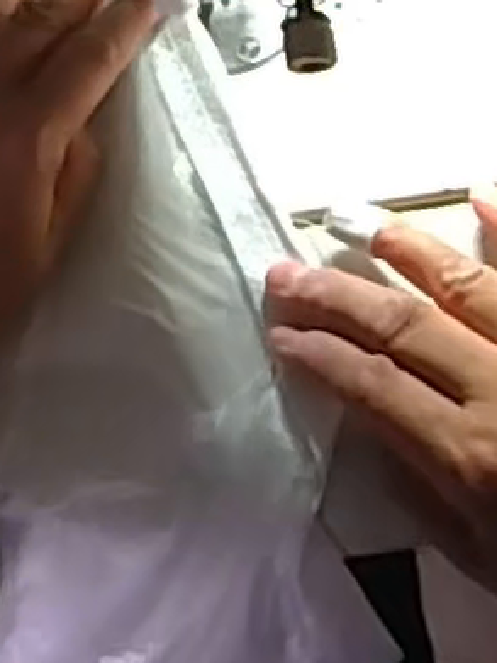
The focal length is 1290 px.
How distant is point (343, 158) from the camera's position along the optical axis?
0.42m

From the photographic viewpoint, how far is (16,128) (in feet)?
1.29

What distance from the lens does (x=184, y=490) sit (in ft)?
1.34

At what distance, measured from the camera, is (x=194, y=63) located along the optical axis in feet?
1.40

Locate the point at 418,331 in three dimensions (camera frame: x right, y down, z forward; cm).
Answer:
(5.0, 0.0, 37.7)

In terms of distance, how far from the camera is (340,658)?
0.46 metres

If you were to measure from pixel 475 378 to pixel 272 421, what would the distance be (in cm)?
6.8

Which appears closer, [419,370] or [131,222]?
[419,370]

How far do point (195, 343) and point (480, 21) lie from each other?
0.472ft

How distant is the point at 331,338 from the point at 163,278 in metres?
0.06

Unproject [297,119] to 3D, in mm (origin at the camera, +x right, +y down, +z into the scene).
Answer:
(16, -71, 425)

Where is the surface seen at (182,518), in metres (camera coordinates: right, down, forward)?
(-0.020, 0.057, 0.412)

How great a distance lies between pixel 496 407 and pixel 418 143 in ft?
0.34

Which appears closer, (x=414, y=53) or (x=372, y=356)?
(x=372, y=356)

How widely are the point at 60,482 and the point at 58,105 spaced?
117mm

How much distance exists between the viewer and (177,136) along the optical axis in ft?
1.40

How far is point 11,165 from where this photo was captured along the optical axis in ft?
1.29

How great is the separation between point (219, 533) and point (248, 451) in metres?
0.03

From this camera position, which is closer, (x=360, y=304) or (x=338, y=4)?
(x=360, y=304)

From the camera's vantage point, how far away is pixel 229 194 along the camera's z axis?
0.42m

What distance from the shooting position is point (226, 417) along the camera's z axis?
40.4 cm
